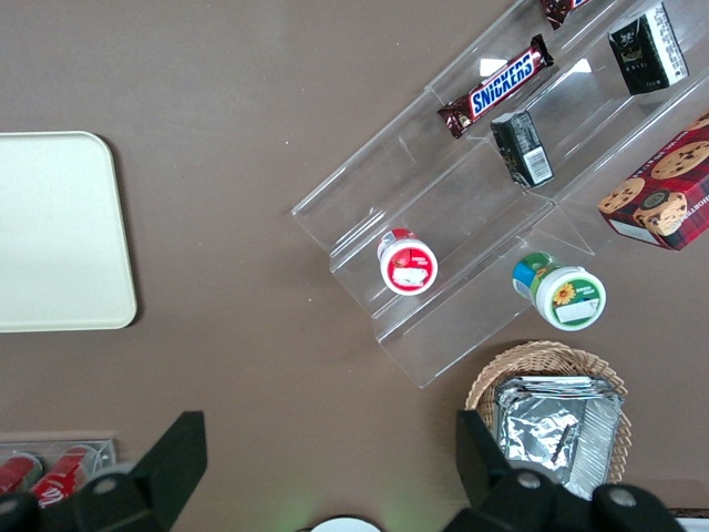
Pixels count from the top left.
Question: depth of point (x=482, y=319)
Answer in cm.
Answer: 54.6

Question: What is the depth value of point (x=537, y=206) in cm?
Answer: 56.0

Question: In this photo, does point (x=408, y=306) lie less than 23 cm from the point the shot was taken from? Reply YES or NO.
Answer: NO

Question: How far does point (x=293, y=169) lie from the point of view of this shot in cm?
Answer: 56.0

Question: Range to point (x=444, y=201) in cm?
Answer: 57.6

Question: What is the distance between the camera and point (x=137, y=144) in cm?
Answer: 54.6

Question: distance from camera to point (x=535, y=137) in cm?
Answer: 41.4

